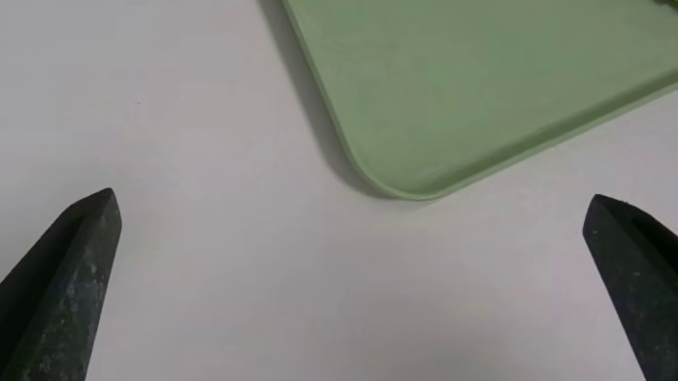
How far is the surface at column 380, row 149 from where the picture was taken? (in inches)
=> Looks like 11.2 in.
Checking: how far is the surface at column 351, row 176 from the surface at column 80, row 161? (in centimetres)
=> My estimate is 11.6 cm.
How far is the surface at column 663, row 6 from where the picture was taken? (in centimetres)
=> Depth: 33.7 cm.
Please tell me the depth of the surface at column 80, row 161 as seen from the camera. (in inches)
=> About 9.9 in.
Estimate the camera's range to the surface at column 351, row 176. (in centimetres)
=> It's 28.3 cm away.
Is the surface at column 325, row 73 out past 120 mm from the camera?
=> yep
